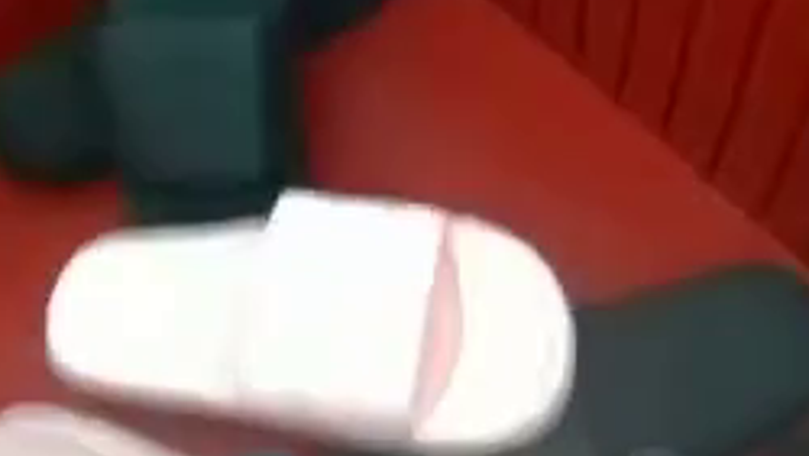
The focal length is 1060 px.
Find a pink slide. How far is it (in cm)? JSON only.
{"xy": [357, 318], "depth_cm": 41.7}
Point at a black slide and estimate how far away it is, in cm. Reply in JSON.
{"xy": [710, 350], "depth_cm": 44.7}
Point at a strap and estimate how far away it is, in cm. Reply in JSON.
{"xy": [351, 247], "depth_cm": 43.2}
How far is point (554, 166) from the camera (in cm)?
54.3
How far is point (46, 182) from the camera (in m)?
0.553
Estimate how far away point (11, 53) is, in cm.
59.4
